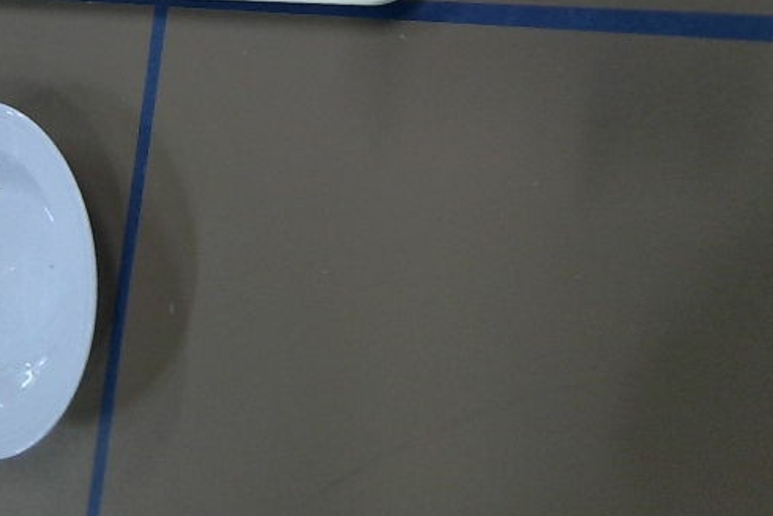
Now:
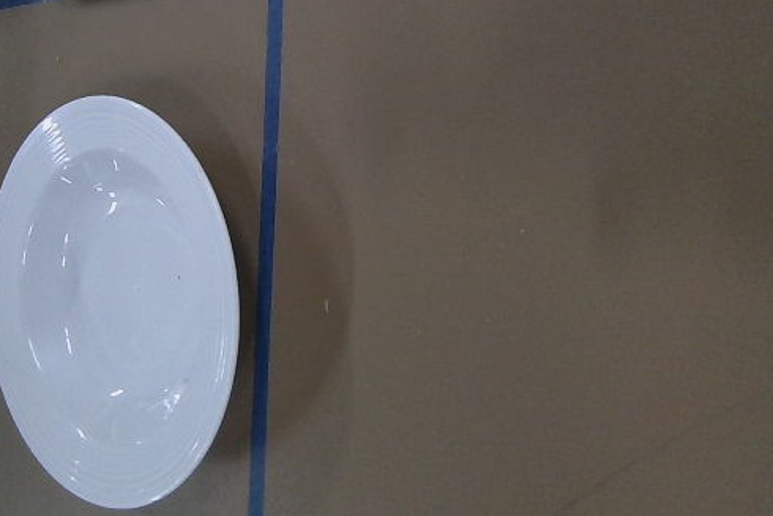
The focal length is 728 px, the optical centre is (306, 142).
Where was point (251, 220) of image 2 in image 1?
[117, 227]
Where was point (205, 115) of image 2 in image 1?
[87, 131]
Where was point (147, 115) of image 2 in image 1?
[31, 127]
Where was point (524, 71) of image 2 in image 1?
[339, 148]
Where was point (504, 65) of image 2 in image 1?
[325, 140]
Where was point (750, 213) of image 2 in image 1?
[475, 286]
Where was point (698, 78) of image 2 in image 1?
[455, 179]
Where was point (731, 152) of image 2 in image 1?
[469, 239]
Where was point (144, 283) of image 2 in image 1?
[20, 267]
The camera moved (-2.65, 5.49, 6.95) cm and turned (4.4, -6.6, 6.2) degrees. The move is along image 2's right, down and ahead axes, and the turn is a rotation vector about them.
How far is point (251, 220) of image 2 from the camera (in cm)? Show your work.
In image 1: (117, 227)
Lens distortion: small
Corrected for the turn = (117, 227) rotated by (-4.4, 6.6, -6.2) degrees = (215, 297)
Parallax in y = 297 - 220 = 77 px
Pixels from centre = 297 - 142 = 155 px
Depth = (focal length * move down - pixels from centre * move ahead) / parallax = (728 * 5.49 - 155 * 6.95) / 77 = (3996.72 - 1077.25) / 77 = 2919.47 / 77 = 37.9 cm
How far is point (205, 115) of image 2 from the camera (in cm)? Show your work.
In image 1: (87, 131)
Lens distortion: small
Corrected for the turn = (87, 131) rotated by (-4.4, 6.6, -6.2) degrees = (178, 205)
Parallax in y = 205 - 115 = 90 px
Pixels from centre = 205 - 142 = 63 px
Depth = (focal length * move down - pixels from centre * move ahead) / parallax = (728 * 5.49 - 63 * 6.95) / 90 = (3996.72 - 437.85) / 90 = 3558.87 / 90 = 39.5 cm
